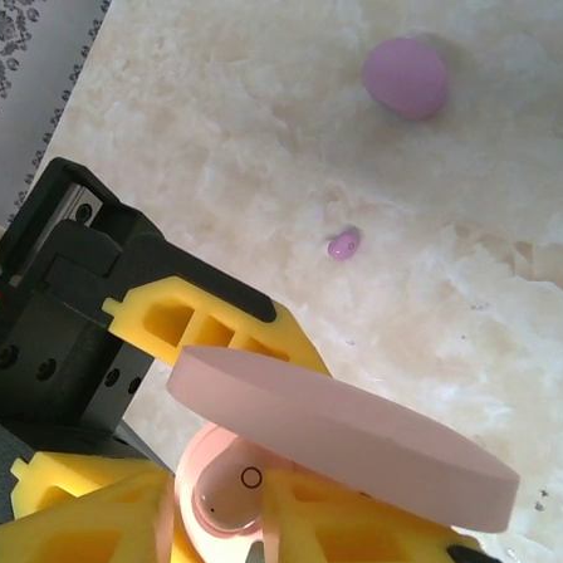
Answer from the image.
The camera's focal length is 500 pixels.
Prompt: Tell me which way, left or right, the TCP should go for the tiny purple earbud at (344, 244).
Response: Right

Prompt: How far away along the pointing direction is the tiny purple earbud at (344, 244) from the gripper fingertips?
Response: About 26.5 cm

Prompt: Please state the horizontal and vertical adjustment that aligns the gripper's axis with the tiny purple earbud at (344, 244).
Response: Right: 9.2 cm / down: 4.0 cm

